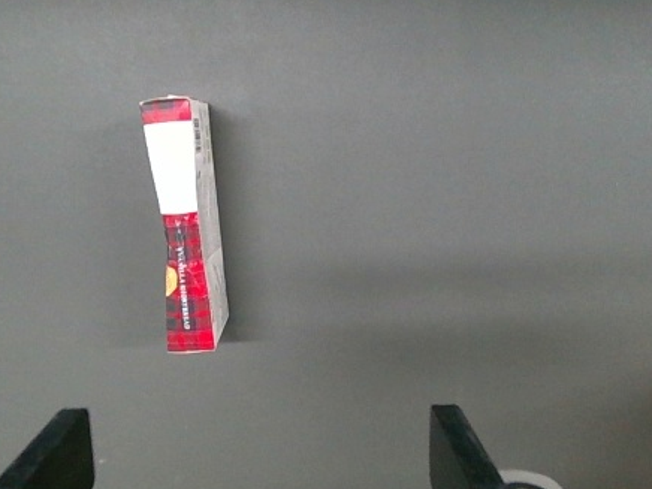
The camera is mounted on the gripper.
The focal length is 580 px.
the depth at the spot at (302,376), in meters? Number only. 0.571
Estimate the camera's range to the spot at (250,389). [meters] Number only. 0.571
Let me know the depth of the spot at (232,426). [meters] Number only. 0.580
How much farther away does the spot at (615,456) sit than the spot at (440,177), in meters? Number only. 0.082
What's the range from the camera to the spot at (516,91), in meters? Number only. 0.515
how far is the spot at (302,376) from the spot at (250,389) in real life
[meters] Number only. 0.053
